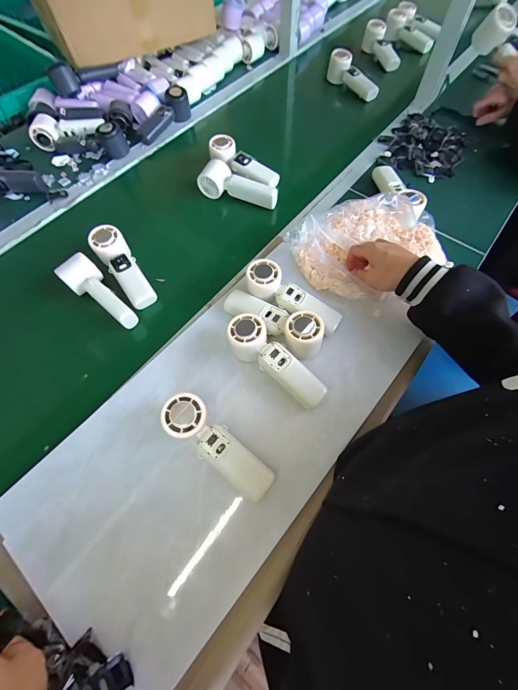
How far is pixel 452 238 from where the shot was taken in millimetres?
570

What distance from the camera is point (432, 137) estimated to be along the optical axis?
69.2cm

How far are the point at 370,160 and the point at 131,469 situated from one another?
776 mm

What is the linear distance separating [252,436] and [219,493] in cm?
8.1

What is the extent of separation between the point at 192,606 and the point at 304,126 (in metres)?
1.593

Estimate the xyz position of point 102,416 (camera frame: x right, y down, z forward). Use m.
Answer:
(-0.225, 0.104, 0.428)

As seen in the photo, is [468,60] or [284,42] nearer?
[468,60]

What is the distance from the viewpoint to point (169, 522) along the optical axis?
1.197 feet

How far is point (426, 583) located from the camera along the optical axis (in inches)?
6.47

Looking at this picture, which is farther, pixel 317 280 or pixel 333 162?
pixel 333 162

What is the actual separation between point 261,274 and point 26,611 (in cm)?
50.8

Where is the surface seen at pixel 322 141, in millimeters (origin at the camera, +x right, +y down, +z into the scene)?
(290, -931, 1354)

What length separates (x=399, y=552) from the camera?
0.623 feet

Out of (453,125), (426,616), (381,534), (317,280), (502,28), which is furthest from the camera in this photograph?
(453,125)

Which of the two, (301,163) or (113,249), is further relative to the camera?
(301,163)

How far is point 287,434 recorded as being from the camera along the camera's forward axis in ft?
1.366

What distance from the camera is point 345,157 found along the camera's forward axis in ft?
4.506

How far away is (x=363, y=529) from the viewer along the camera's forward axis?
0.231 m

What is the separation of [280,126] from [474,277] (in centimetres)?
144.2

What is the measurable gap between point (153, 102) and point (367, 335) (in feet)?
2.478

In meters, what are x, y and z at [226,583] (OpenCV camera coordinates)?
(-0.038, 0.283, 0.351)

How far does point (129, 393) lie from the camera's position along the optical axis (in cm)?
44.2

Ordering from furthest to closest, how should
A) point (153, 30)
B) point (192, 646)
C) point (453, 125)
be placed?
1. point (153, 30)
2. point (453, 125)
3. point (192, 646)
